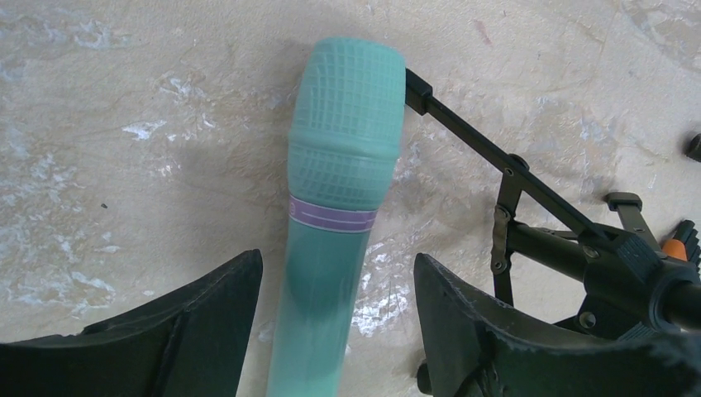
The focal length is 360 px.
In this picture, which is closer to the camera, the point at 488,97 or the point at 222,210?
the point at 222,210

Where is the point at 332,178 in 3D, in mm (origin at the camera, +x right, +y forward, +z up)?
(-8, 126, 8)

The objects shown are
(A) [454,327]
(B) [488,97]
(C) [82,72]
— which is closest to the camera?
(A) [454,327]

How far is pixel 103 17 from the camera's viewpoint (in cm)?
13.3

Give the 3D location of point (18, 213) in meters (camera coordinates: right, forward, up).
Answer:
(-0.131, 0.138, -0.005)

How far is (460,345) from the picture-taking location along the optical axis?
8.6 cm

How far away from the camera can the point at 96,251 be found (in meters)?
0.148

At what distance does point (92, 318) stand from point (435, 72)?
192 millimetres

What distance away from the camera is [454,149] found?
0.186 meters

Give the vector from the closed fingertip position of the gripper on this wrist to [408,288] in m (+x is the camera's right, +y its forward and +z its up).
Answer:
(0.037, 0.046, -0.024)

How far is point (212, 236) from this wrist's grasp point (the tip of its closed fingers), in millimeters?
58

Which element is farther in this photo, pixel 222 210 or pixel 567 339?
pixel 222 210

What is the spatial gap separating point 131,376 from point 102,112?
0.118 meters

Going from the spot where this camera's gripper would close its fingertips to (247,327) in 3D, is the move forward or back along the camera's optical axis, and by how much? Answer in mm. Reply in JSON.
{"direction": "back", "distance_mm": 21}

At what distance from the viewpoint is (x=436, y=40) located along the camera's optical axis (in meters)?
0.172

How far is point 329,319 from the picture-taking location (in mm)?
140

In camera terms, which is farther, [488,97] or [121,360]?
[488,97]

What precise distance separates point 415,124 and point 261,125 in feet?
0.244

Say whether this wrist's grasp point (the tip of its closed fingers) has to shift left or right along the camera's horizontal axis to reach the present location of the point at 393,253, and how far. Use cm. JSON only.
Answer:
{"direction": "right", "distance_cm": 2.7}

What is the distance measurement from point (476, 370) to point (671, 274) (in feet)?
0.270

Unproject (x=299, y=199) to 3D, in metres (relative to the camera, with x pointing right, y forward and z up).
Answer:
(-0.020, 0.131, 0.000)

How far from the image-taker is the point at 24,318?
0.476 ft

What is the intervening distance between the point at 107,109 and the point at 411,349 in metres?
0.189

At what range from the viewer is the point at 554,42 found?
0.191 meters

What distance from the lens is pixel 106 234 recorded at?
14.8cm

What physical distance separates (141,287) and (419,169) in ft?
0.461

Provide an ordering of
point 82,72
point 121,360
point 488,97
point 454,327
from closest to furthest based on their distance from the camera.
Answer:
point 121,360 → point 454,327 → point 82,72 → point 488,97
